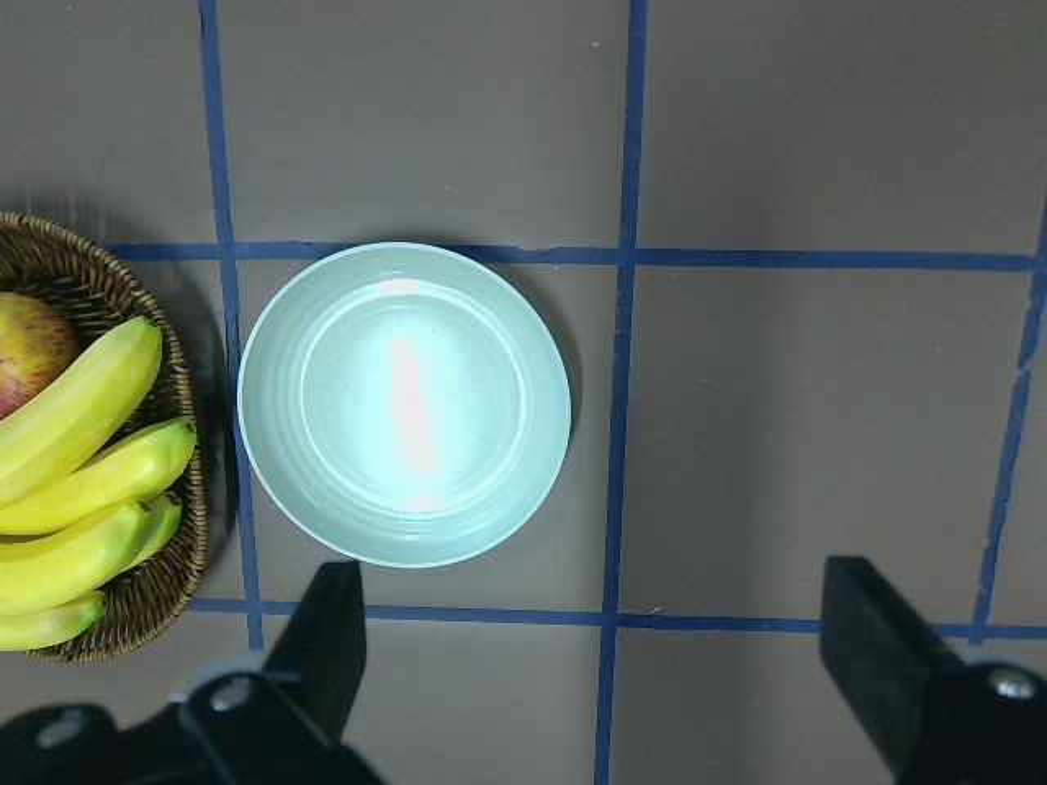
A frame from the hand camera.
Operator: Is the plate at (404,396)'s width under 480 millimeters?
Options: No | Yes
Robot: Yes
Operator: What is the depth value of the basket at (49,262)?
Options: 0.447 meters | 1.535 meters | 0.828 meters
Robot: 0.447 meters
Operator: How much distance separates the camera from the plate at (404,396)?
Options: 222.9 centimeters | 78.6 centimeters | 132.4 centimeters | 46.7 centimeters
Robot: 46.7 centimeters
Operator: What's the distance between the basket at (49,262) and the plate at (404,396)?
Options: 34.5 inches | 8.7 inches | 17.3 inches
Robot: 8.7 inches
